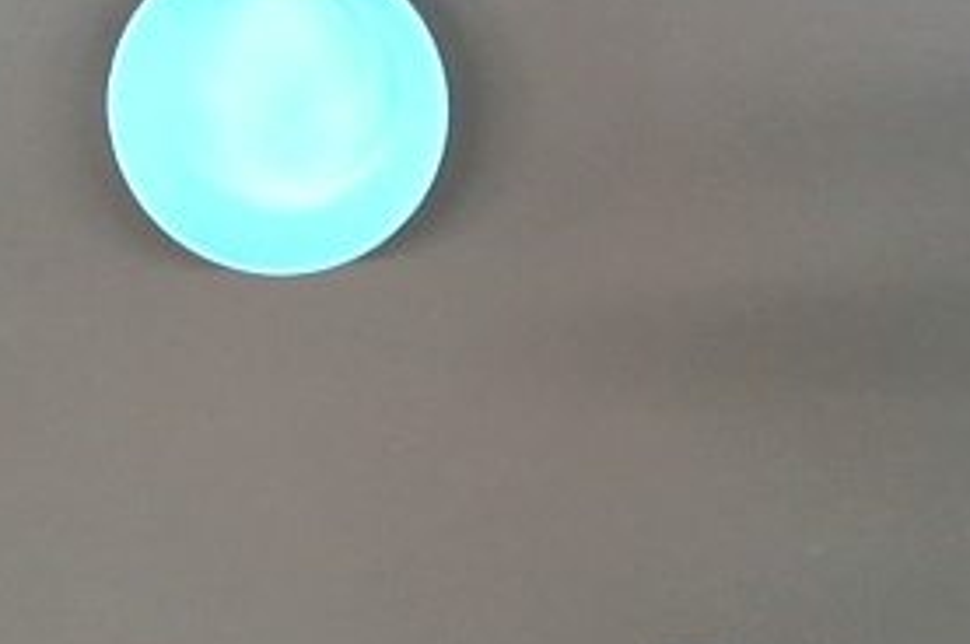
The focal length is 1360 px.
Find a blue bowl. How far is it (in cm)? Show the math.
Position in the image: (274, 110)
Endpoints: (106, 106), (449, 106)
Size in pixels = 449 - 106 = 343 px
True size ≈ 12.4 cm
Distance = focal length × true size / size in pixels = 1360 × 12.4 / 343 = 49.2 cm
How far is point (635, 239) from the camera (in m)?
0.53
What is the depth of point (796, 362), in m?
0.54
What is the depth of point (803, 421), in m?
0.55
